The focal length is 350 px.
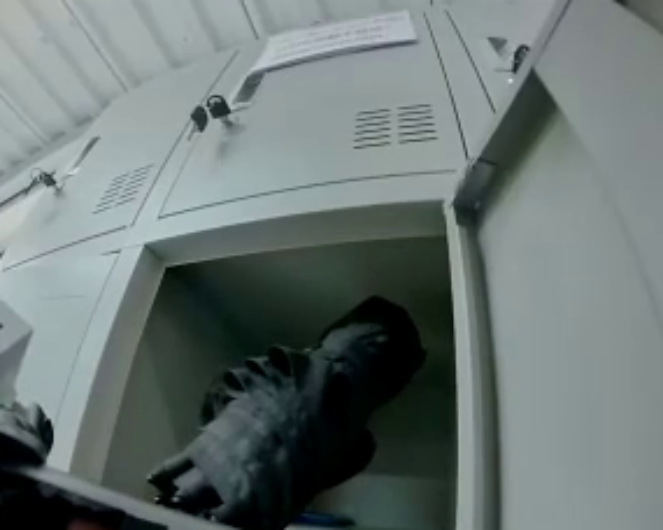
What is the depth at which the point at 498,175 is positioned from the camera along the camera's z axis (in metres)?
0.20

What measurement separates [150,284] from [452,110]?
29.0 cm

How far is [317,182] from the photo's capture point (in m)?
0.27

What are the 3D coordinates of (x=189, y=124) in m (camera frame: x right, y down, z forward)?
(-0.166, -0.176, 0.423)

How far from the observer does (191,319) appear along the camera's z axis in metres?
0.36

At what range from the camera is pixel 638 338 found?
80 mm

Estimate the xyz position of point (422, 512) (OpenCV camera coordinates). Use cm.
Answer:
(13.5, 34.4, 40.5)

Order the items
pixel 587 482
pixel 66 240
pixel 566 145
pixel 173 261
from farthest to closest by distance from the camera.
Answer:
pixel 66 240, pixel 173 261, pixel 566 145, pixel 587 482

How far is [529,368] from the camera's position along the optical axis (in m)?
0.13

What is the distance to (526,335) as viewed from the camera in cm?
14.1

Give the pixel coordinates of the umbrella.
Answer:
(287, 414)

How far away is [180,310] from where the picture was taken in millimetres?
351

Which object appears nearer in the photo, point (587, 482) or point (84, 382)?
point (587, 482)

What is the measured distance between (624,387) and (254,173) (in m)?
0.29

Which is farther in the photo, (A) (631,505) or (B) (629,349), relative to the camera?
(B) (629,349)

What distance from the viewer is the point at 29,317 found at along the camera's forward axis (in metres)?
0.28

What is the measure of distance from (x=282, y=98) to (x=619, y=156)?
1.175 feet

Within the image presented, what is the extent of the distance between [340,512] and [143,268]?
16.72 inches
